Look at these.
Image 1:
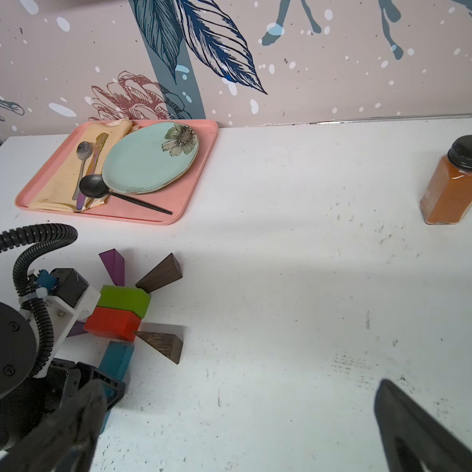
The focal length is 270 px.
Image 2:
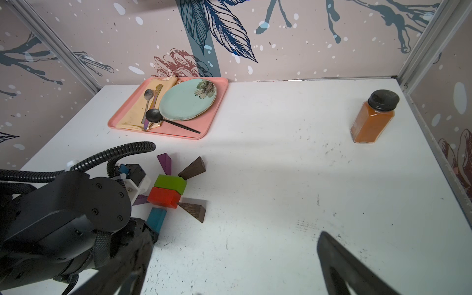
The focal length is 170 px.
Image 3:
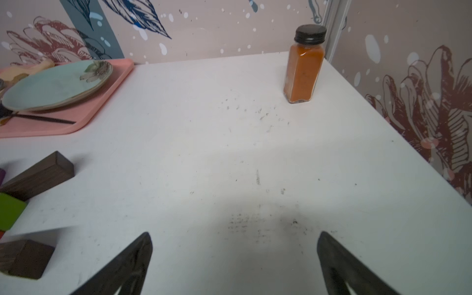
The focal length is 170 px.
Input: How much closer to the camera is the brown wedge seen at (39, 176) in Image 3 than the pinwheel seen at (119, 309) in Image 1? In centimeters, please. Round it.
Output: 15 cm
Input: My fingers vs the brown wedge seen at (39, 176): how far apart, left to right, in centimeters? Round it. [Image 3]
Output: left: 24 cm
